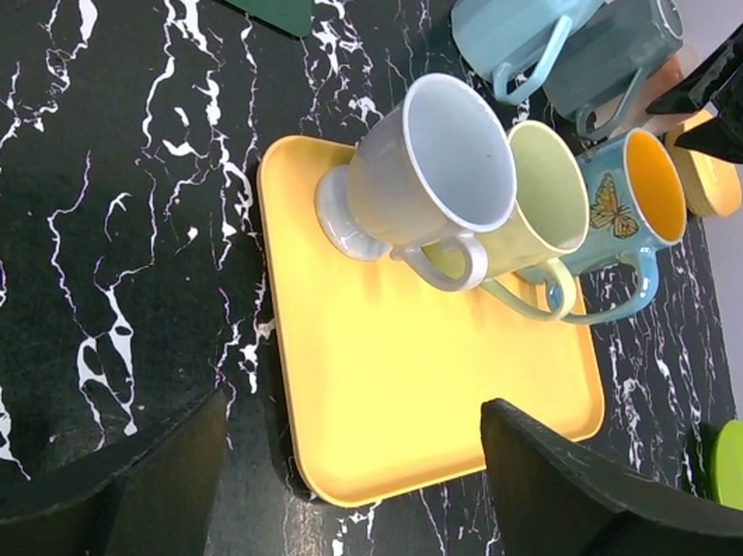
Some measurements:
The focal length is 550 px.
Seen from the wrist camera, the yellow tray @ column 404, row 392 is offset from the fingertips by 2.7 centimeters to the right.
